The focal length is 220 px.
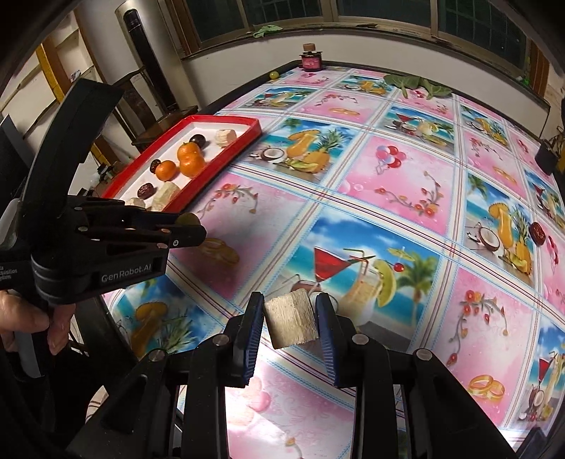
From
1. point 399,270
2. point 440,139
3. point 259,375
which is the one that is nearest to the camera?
point 259,375

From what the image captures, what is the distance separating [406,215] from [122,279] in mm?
233

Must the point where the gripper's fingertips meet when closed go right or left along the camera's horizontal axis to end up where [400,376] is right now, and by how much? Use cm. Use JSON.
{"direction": "right", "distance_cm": 4.1}

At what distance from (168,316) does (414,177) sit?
305 mm

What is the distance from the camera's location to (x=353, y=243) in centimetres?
18.9

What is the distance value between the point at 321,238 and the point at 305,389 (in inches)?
5.14

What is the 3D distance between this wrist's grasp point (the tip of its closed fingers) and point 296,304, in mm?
23

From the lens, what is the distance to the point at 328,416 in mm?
119

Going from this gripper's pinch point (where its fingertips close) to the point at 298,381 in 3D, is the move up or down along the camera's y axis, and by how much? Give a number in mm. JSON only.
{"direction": "down", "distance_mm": 65}

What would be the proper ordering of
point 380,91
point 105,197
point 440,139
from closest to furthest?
point 440,139 < point 105,197 < point 380,91

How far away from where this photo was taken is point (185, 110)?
1.260 metres

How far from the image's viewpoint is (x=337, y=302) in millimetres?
165

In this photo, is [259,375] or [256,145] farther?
[256,145]

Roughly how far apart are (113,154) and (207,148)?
6.237 feet

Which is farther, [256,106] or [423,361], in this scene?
[256,106]

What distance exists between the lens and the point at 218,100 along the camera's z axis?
45.3 cm

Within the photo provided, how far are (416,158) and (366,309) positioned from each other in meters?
0.207

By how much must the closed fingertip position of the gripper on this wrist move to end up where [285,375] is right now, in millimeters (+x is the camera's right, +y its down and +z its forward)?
(-4, 62, 12)

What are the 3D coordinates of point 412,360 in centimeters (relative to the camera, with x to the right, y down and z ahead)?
(4.8, 4.5, 6.5)

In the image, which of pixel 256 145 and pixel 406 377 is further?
pixel 256 145

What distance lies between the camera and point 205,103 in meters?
1.750

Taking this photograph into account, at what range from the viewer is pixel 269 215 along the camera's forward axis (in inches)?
8.69

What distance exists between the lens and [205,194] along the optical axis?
25.8 cm

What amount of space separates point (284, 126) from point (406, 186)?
0.212 metres

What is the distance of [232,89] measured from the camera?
1.491 metres

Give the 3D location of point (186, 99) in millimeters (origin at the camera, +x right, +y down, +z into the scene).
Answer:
(-935, -1313, 1510)

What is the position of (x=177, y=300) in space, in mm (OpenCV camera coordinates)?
(-108, 56, 187)
